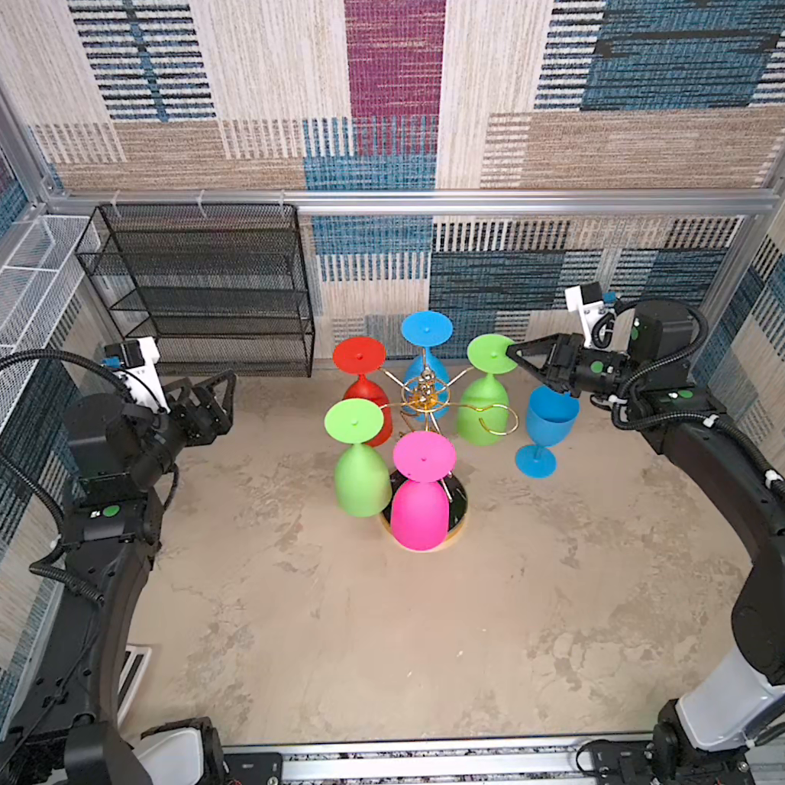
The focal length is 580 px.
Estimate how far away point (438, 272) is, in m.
1.11
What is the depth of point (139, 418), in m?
0.70
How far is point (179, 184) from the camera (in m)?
0.95
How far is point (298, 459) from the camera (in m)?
1.07
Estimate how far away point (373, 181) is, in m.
0.95
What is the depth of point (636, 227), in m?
1.03
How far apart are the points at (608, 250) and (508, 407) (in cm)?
41.2
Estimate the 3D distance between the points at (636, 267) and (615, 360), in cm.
47.7
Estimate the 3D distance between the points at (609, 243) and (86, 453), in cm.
93.0
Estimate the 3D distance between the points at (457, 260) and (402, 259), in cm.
10.1
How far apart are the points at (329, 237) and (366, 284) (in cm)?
12.3
